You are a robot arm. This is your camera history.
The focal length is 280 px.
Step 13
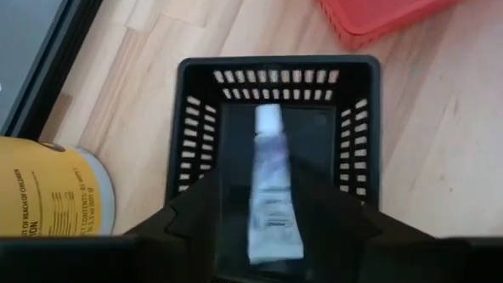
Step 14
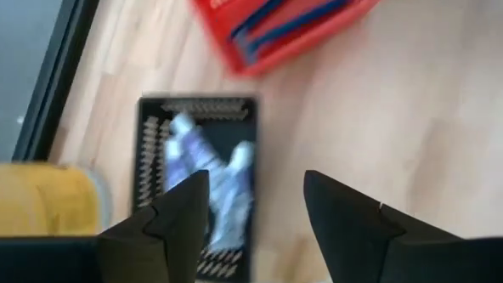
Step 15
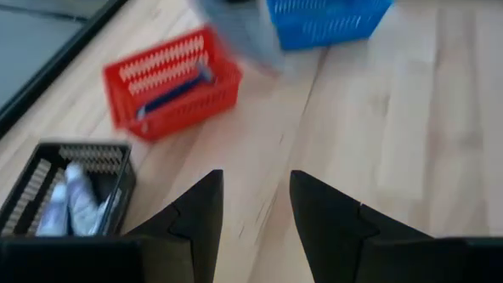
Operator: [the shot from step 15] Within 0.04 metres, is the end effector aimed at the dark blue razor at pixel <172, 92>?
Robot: No.
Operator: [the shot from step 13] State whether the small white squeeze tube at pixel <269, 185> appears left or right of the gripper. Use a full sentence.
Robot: With respect to the fingers, the small white squeeze tube at pixel <269, 185> is located on the right.
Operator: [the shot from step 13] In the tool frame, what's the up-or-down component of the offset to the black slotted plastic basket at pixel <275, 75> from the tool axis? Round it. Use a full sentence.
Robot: The up/down move of the end effector in its own frame that lines it up with the black slotted plastic basket at pixel <275, 75> is 0.03 metres up.
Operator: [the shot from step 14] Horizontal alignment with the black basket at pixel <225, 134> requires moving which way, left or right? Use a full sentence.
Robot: Aligning the TCP with the black basket at pixel <225, 134> requires a shift to the left.
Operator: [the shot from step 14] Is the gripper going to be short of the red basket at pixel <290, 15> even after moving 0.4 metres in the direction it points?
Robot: No.
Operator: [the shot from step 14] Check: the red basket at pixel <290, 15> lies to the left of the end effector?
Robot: No.
